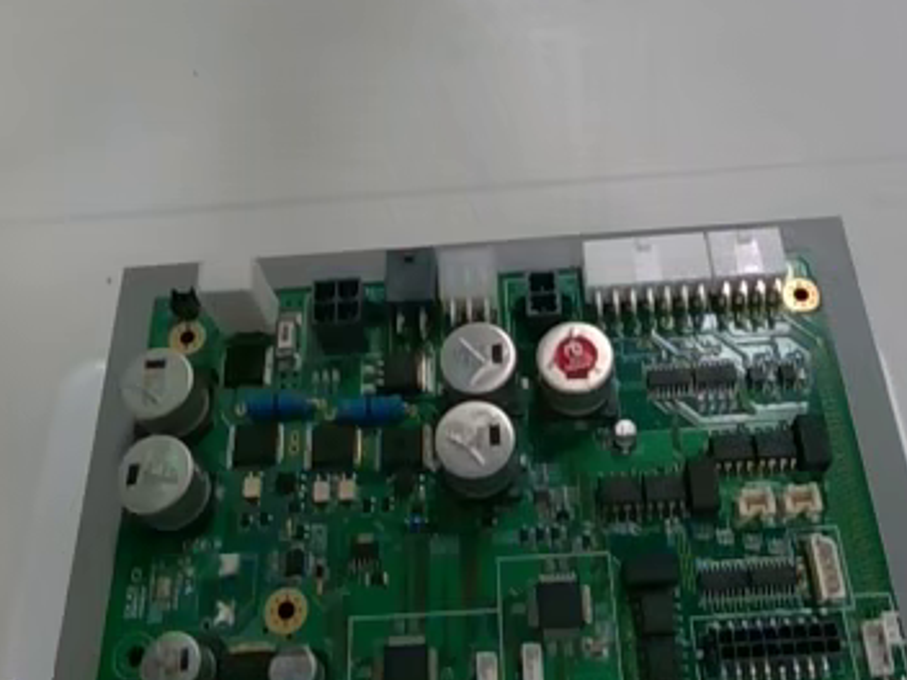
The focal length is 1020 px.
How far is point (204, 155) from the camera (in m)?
0.48
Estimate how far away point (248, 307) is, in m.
0.25
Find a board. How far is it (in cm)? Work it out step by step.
Position in the image: (681, 632)
Endpoints: (109, 597), (884, 562)
Apparent size = √((884 - 109)² + (597 - 562)²) = 776 px
Physical size ≈ 17.5 cm
Distance from the camera = focal length · physical size / apparent size = 1020 · 17.5 / 776 = 23.0 cm
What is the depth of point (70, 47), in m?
0.53
